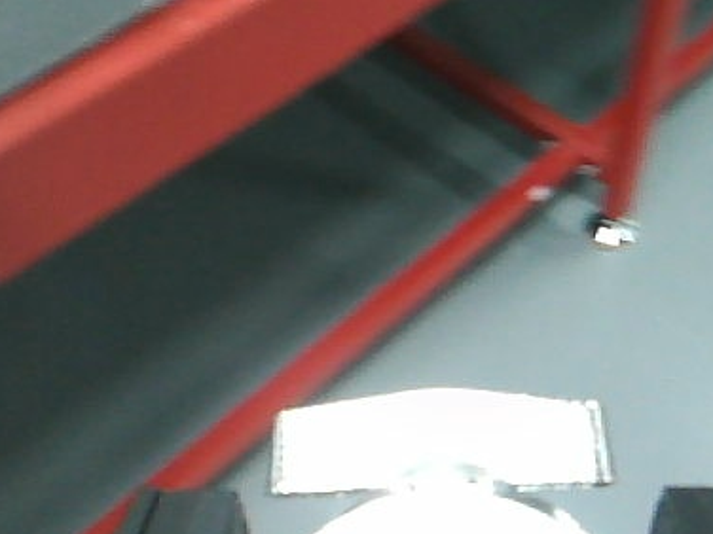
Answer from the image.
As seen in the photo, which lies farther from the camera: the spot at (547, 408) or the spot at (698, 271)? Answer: spot at (698, 271)
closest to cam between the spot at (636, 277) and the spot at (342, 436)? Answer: spot at (342, 436)
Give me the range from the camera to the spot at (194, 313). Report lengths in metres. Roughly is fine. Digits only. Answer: 1.4
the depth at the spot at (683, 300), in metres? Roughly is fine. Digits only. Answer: 1.4
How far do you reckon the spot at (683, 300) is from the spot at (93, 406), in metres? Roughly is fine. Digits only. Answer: 0.9
